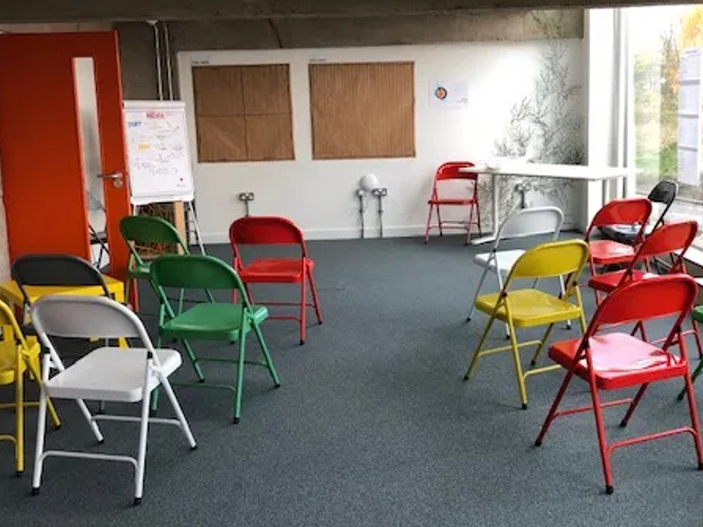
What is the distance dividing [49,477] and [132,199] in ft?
11.9

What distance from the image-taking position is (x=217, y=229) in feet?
28.6

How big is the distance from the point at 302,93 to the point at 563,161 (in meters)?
2.94

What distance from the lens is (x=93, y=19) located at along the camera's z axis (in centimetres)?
508

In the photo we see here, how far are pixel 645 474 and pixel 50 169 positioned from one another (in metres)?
4.21

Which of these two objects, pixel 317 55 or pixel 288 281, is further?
pixel 317 55

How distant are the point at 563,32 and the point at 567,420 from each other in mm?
5678

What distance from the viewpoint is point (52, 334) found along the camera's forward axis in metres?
3.19

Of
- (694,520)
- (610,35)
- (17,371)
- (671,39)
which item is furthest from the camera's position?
(610,35)

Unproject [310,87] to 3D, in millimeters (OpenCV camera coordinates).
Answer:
(-438, -1907, 8302)

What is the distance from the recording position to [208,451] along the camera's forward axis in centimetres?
348

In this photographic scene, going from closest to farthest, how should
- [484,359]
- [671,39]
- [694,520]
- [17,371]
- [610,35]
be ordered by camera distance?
1. [694,520]
2. [17,371]
3. [484,359]
4. [671,39]
5. [610,35]

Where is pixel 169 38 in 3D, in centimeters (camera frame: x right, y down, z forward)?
(-193, -239, 818)

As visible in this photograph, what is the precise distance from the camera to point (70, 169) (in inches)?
211

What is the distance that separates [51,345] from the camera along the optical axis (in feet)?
10.3

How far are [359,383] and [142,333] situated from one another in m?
1.61

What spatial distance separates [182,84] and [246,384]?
4.99 m

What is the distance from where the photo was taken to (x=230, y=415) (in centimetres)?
387

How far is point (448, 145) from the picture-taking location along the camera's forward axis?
27.7 ft

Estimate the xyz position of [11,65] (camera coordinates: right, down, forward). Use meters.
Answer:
(-2.28, -1.33, 5.22)

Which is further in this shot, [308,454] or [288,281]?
[288,281]

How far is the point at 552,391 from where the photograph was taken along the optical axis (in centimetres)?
395

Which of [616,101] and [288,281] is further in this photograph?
[616,101]
